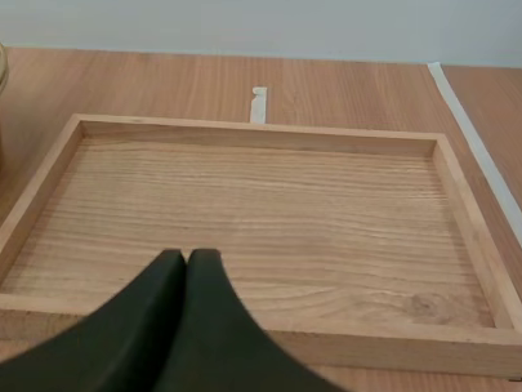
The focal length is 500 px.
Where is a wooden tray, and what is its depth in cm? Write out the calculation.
Pixel: (349, 234)
Opposite edges: (4, 222), (499, 257)
Size in pixels = sqrt((499 - 4)^2 + (257 - 222)^2) = 496 px
Physical size ≈ 25.8 cm
Distance from the camera = focal length * physical size / size in pixels = 500 * 25.8 / 496 = 26.0 cm
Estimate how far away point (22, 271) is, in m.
0.26
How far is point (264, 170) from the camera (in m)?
0.33
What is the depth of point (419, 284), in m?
0.26
